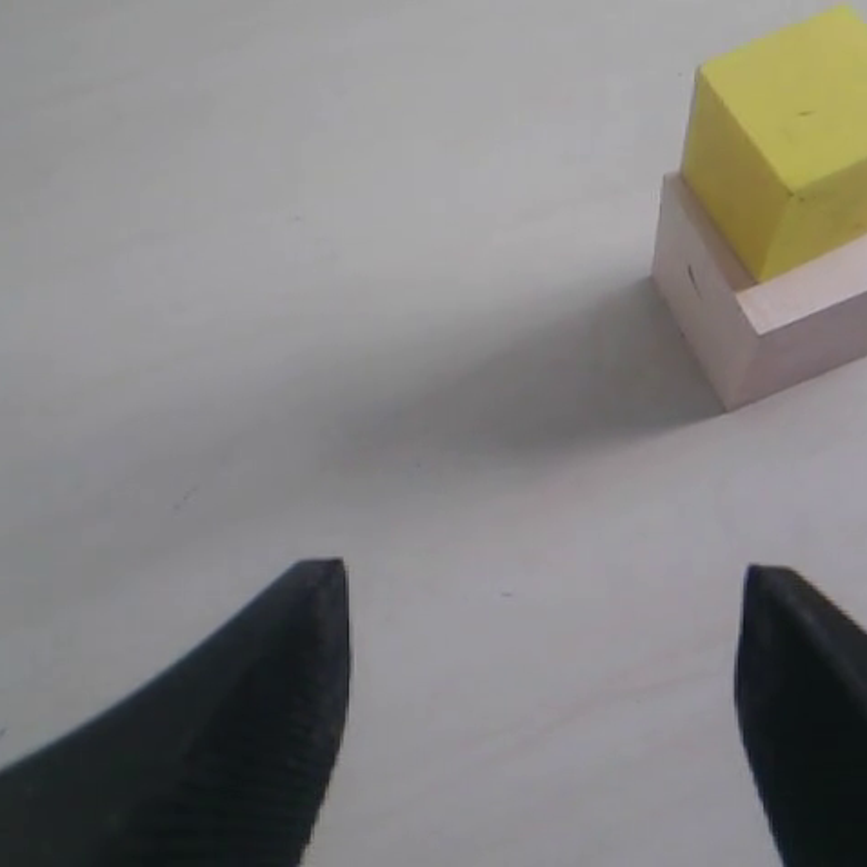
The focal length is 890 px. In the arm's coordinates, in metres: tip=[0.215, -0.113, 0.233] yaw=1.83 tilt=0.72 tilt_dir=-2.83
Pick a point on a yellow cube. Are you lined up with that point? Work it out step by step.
Yellow cube: at (811, 139)
Spot straight below the gripper: (572, 697)
Offset right in the image ≈ 0.080 m
Offset up in the image ≈ 0.167 m
Image right, in the arm's axes = (cos(yaw), sin(yaw)) = (cos(1.83), sin(1.83)) = (-0.256, 0.967)
Image up, in the arm's axes = (-sin(yaw), cos(yaw)) = (-0.967, -0.256)
Move = offset right × image right + offset up × image up = 0.080 × (-0.256, 0.967) + 0.167 × (-0.967, -0.256) = (-0.182, 0.035) m
Goal = tip + move = (0.215, -0.113) + (-0.182, 0.035) = (0.033, -0.078) m
Distance to move = √((-0.182)² + 0.035²) = 0.185 m
Lined up (within 0.02 m)? 0.185 ≥ 0.02, so no
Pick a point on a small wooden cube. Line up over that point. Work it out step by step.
Small wooden cube: at (762, 338)
Spot straight below the gripper: (572, 697)
Offset right in the image ≈ 0.073 m
Offset up in the image ≈ 0.126 m
Image right, in the arm's axes = (cos(yaw), sin(yaw)) = (cos(1.83), sin(1.83)) = (-0.256, 0.967)
Image up, in the arm's axes = (-sin(yaw), cos(yaw)) = (-0.967, -0.256)
Move = offset right × image right + offset up × image up = 0.073 × (-0.256, 0.967) + 0.126 × (-0.967, -0.256) = (-0.141, 0.038) m
Goal = tip + move = (0.215, -0.113) + (-0.141, 0.038) = (0.074, -0.075) m
Distance to move = √((-0.141)² + 0.038²) = 0.146 m
Lined up to begin with (within 0.02 m)? 0.146 ≥ 0.02, so no
